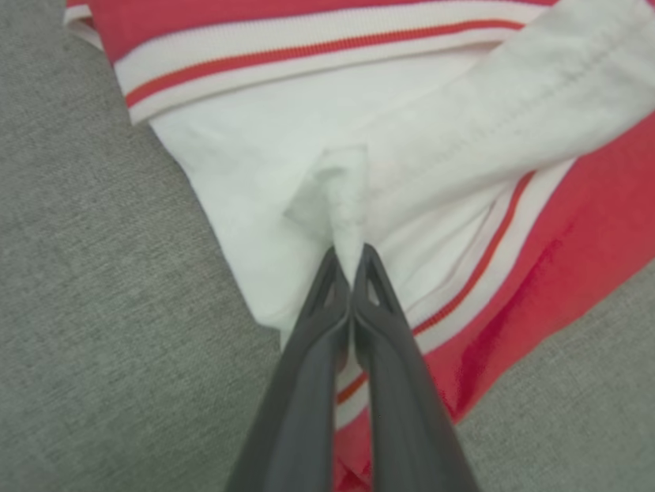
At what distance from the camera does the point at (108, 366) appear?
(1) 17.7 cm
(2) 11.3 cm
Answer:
(2) 11.3 cm
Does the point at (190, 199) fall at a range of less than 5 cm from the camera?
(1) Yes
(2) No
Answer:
(2) No
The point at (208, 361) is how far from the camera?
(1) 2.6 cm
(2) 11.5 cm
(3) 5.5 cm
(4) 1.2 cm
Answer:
(2) 11.5 cm
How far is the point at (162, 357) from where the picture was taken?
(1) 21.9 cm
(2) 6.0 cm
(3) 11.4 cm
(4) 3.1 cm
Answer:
(3) 11.4 cm
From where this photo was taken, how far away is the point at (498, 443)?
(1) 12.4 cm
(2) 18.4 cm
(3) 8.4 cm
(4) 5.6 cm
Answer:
(1) 12.4 cm
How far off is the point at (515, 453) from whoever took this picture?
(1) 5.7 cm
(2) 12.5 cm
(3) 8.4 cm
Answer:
(2) 12.5 cm
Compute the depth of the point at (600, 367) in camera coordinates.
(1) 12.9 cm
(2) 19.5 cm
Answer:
(1) 12.9 cm
